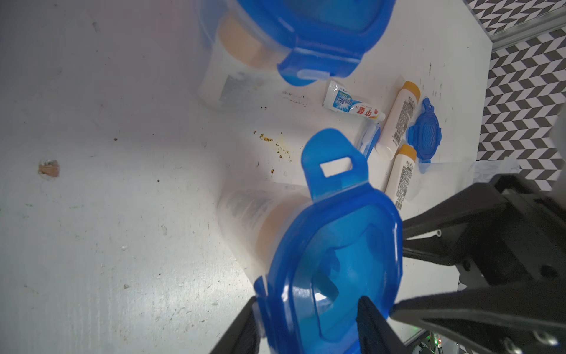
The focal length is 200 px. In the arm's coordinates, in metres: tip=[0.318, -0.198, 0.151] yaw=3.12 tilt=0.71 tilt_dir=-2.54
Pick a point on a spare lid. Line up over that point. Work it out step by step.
Spare lid: pixel (423, 134)
Spot straight below the gripper: (301, 302)
Gap right in the image: about 0.349 m
Gap up in the image: about 0.125 m
Image right, in the arm's axes = (cos(yaw), sin(yaw)) = (cos(3.12), sin(3.12)) = (-1.000, 0.022)
Image up, in the arm's axes = (-sin(yaw), cos(yaw)) = (-0.022, -1.000)
Move = gap right * image right + gap up * image up = 0.349 * (-1.000, 0.022) + 0.125 * (-0.022, -1.000) = (-0.352, -0.117) m
Target = tip + move = (0.318, -0.198) + (-0.352, -0.117) = (-0.034, -0.315) m
Length of the move = sqrt((-0.352)^2 + (-0.117)^2) = 0.371 m
Lined up before moving (within 0.02 m)? 0.371 >= 0.02, so no
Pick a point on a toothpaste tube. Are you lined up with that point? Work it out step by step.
Toothpaste tube: pixel (353, 102)
Spot straight below the gripper: (301, 302)
Gap right in the image: about 0.155 m
Gap up in the image: about 0.143 m
Image right, in the arm's axes = (cos(yaw), sin(yaw)) = (cos(3.12), sin(3.12)) = (-1.000, 0.022)
Image up, in the arm's axes = (-sin(yaw), cos(yaw)) = (-0.022, -1.000)
Move = gap right * image right + gap up * image up = 0.155 * (-1.000, 0.022) + 0.143 * (-0.022, -1.000) = (-0.158, -0.140) m
Target = tip + move = (0.318, -0.198) + (-0.158, -0.140) = (0.160, -0.338) m
Length of the move = sqrt((-0.158)^2 + (-0.140)^2) = 0.211 m
Lined up (within 0.02 m)? 0.211 >= 0.02, so no
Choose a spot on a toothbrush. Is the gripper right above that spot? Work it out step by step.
Toothbrush: pixel (369, 137)
Spot straight below the gripper: (301, 302)
Gap right in the image: about 0.196 m
Gap up in the image: about 0.105 m
Image right, in the arm's axes = (cos(yaw), sin(yaw)) = (cos(3.12), sin(3.12)) = (-1.000, 0.022)
Image up, in the arm's axes = (-sin(yaw), cos(yaw)) = (-0.022, -1.000)
Move = gap right * image right + gap up * image up = 0.196 * (-1.000, 0.022) + 0.105 * (-0.022, -1.000) = (-0.198, -0.101) m
Target = tip + move = (0.318, -0.198) + (-0.198, -0.101) = (0.120, -0.299) m
Length of the move = sqrt((-0.198)^2 + (-0.101)^2) = 0.222 m
Lined up (within 0.02 m)? 0.222 >= 0.02, so no
